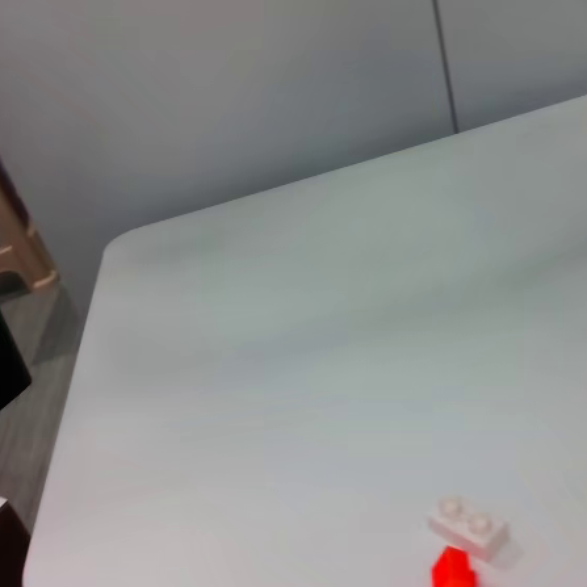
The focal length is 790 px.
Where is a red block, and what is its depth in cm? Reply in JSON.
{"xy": [451, 569], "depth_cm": 31.0}
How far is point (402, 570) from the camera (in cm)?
33.0
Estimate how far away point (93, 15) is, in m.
0.63
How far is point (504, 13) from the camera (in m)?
0.68
